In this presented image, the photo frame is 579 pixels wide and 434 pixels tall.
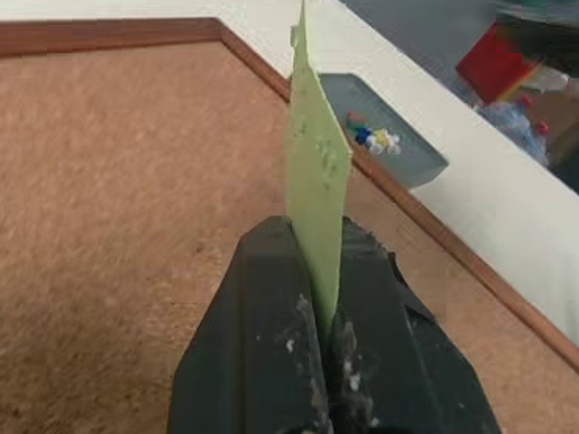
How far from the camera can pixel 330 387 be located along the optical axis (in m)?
0.064

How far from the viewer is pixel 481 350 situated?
0.249 m

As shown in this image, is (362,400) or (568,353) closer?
(362,400)

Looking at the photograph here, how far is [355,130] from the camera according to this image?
0.363 metres

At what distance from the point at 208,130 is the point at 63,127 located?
67 millimetres

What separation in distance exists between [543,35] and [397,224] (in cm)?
13.6

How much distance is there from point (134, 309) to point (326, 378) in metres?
0.103

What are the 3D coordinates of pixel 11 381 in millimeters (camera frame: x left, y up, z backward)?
(58, -34, -125)

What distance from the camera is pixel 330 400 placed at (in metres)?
0.063

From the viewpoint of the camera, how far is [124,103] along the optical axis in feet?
0.733

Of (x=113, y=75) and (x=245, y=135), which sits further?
(x=245, y=135)

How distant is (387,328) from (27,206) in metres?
0.125

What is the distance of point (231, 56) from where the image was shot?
314 mm

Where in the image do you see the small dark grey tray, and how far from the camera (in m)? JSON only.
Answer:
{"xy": [412, 149], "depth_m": 0.411}

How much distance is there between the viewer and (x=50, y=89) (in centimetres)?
20.3

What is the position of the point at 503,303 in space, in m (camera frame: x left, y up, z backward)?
(-0.098, -0.040, -0.291)

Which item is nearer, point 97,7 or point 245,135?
point 245,135

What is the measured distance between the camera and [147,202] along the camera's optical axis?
0.627ft
